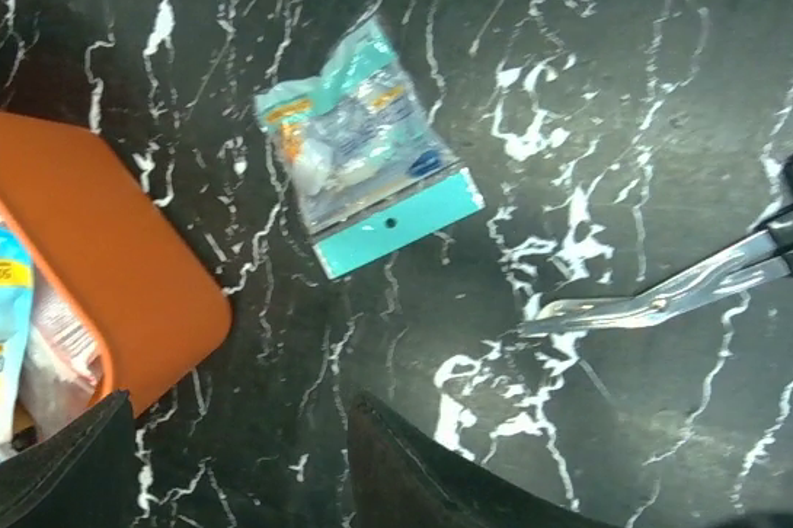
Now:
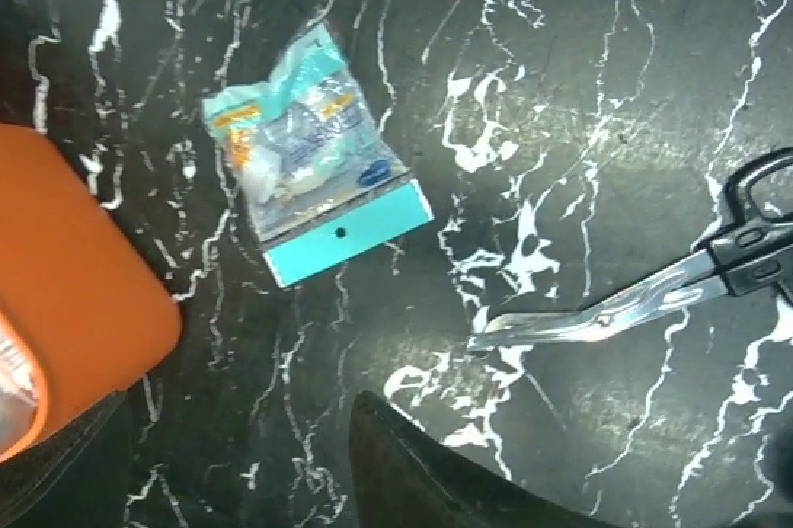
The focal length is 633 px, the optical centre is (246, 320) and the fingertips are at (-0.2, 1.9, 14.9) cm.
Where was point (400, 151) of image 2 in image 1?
[450, 141]
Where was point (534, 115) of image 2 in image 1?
[585, 102]
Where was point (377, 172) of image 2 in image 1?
[427, 162]
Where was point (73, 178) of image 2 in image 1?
[126, 176]
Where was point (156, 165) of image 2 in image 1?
[207, 161]
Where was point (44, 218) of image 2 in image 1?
[102, 212]
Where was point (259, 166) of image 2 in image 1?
[311, 158]
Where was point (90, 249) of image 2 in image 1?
[145, 242]
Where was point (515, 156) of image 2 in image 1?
[566, 143]
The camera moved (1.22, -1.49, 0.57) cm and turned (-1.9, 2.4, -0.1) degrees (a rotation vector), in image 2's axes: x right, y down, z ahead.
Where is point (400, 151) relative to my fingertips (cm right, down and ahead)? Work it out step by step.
In image 1: (450, 141)
Lens distortion: small
Without the rotation = (450, 141) rotated by (1.9, -2.4, 0.1) degrees = (423, 121)
Shift in y = 121 − 151 = -30 px
Pixels from centre = 121 − 320 = -199 px
Depth = (focal length × move down − pixels from centre × move ahead) / shift = (633 × (-1.49) − (-199) × 0.57) / (-30) = (-943.17 − (-113.43)) / (-30) = -829.74 / (-30) = 27.7 cm
Right of the camera = (x − centre x) × depth / focal length = (400 − 246) × 27.7 / 633 = 6.7 cm
Down from the camera = (y − centre y) × depth / focal length = (151 − 320) × 27.7 / 633 = -7.4 cm
Offset = (right, down, depth) − fingertips = (6.7, -7.4, 27.7) − (-0.2, 1.9, 14.9) = (6.9, -9.3, 12.8) cm
Between the fingers? no
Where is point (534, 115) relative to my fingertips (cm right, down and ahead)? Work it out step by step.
In image 1: (585, 102)
Lens distortion: small
Without the rotation = (585, 102) rotated by (1.9, -2.4, 0.1) degrees = (556, 84)
Shift in y = 84 − 115 = -31 px
Pixels from centre = 84 − 320 = -236 px
Depth = (focal length × move down − pixels from centre × move ahead) / shift = (633 × (-1.49) − (-236) × 0.57) / (-31) = (-943.17 − (-134.52)) / (-31) = -808.65 / (-31) = 26.1 cm
Right of the camera = (x − centre x) × depth / focal length = (534 − 246) × 26.1 / 633 = 11.9 cm
Down from the camera = (y − centre y) × depth / focal length = (115 − 320) × 26.1 / 633 = -8.5 cm
Offset = (right, down, depth) − fingertips = (11.9, -8.5, 26.1) − (-0.2, 1.9, 14.9) = (12.1, -10.4, 11.2) cm
Between the fingers? no
